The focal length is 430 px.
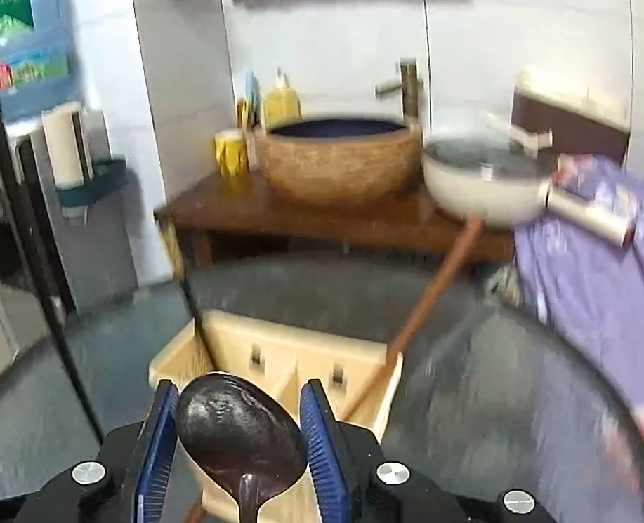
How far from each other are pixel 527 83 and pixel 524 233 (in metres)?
0.369

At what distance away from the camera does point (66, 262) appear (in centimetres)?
90.6

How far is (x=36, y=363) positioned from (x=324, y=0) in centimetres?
111.8

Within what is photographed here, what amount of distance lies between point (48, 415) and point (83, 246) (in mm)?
667

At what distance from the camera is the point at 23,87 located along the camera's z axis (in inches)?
29.50

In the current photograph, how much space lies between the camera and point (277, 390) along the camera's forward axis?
29.6 cm

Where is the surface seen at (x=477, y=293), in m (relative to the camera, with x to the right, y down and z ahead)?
(0.229, 0.044, 0.605)

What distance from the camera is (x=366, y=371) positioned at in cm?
26.7

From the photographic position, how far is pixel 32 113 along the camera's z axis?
2.655 ft

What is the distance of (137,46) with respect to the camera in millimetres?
842

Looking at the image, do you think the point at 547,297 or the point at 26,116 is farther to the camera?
the point at 26,116

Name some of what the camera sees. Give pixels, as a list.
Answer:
- holder [274,380]

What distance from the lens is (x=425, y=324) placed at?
0.545m

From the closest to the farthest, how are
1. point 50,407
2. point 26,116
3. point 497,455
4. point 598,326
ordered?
point 497,455, point 50,407, point 598,326, point 26,116

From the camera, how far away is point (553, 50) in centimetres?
92.9

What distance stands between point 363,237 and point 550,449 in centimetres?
54.8

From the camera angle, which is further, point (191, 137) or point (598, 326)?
point (191, 137)

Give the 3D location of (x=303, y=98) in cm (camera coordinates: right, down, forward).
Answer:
(-4.2, -47.8, 121.1)
